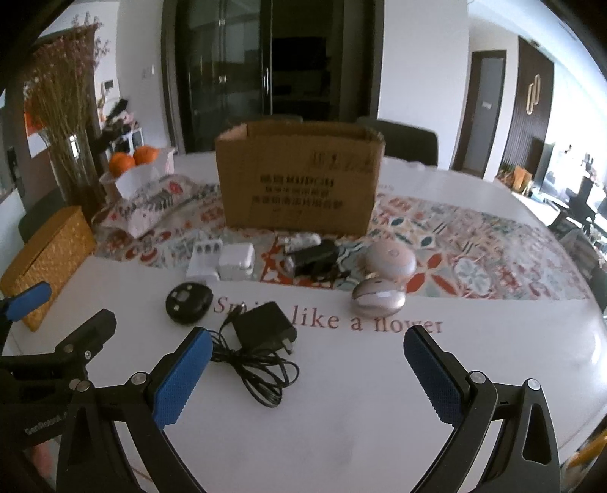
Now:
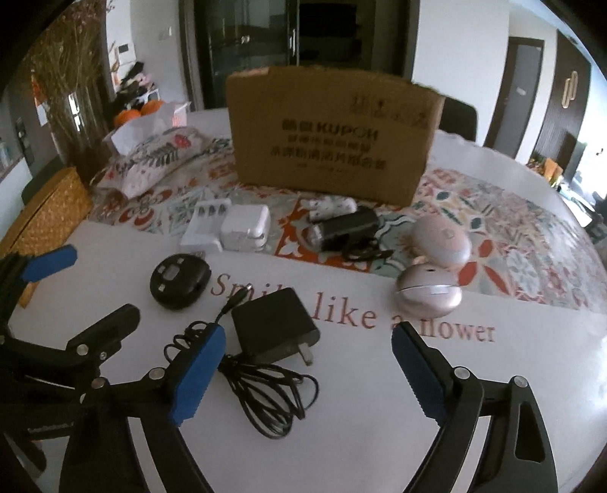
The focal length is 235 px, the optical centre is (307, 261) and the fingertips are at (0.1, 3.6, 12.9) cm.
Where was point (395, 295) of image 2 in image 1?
[352, 303]
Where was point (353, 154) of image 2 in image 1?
[316, 198]
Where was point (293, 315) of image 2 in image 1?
[276, 320]
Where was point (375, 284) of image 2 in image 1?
[337, 297]
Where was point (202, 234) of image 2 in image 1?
[202, 268]
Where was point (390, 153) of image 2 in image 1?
[345, 195]
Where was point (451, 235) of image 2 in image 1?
[396, 254]
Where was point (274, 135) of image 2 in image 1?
[254, 187]
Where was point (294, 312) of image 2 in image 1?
[276, 317]
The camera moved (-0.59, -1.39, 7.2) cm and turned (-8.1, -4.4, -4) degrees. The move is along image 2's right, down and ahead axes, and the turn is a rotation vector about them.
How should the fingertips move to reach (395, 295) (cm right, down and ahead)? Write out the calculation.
Same point in image 1: (352, 303)
Lens distortion: too large to triangulate
Estimated depth ~ 19.0 cm
Right of the camera ~ 7.6 cm
Down from the camera ~ 3.0 cm
From the fingertips = (right, down, depth) - fingertips = (7.6, 3.0, 19.0) - (0.1, 3.6, 12.9) = (7.5, -0.6, 6.1) cm
Between the fingers? no
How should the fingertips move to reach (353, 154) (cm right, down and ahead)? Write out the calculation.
Same point in image 1: (316, 198)
Lens distortion: too large to triangulate
Estimated depth ~ 23.2 cm
Right of the camera ~ 5.0 cm
Down from the camera ~ -11.6 cm
From the fingertips = (right, down, depth) - fingertips = (5.0, -11.6, 23.2) - (0.1, 3.6, 12.9) = (4.9, -15.2, 10.3) cm
Between the fingers? no
